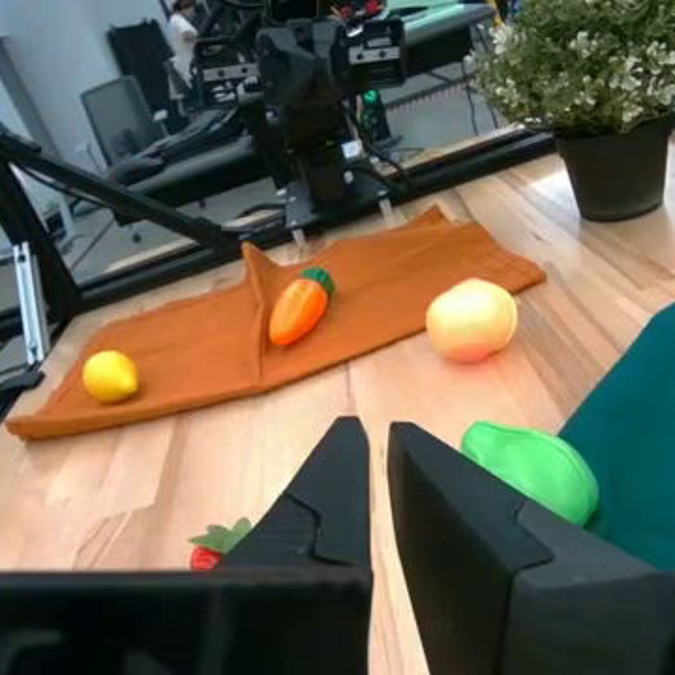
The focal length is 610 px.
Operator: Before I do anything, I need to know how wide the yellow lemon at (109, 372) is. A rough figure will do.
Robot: 4 cm.
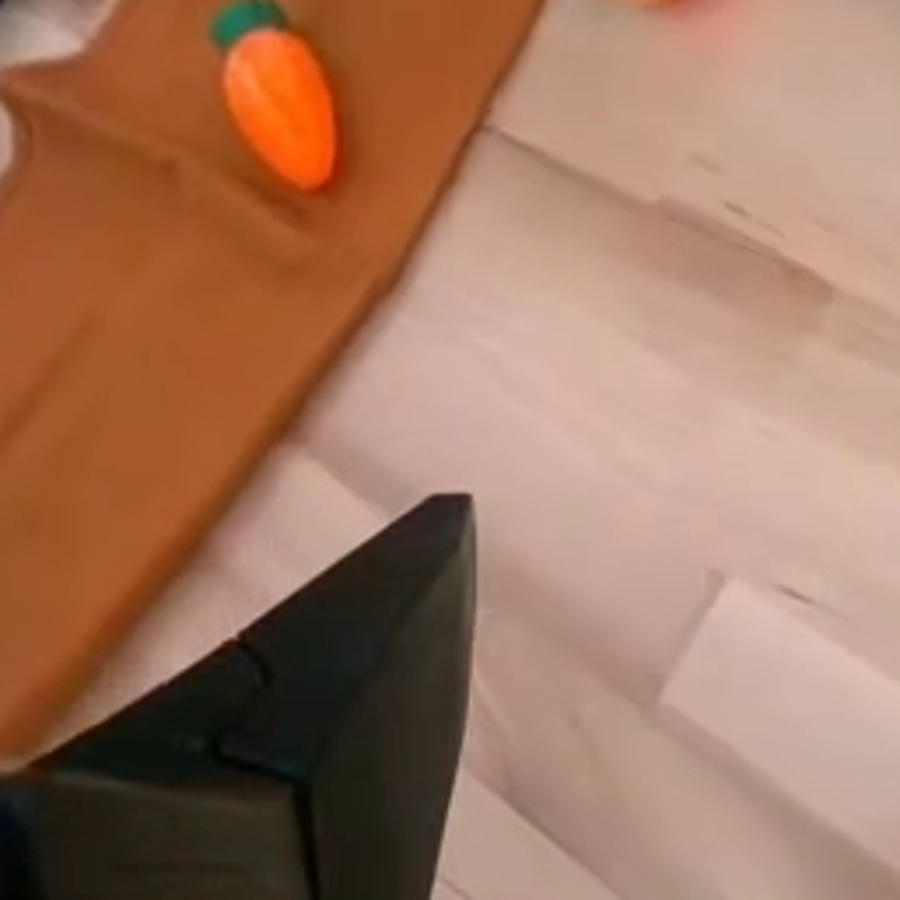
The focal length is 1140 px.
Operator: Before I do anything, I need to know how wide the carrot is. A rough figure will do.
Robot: 4 cm.
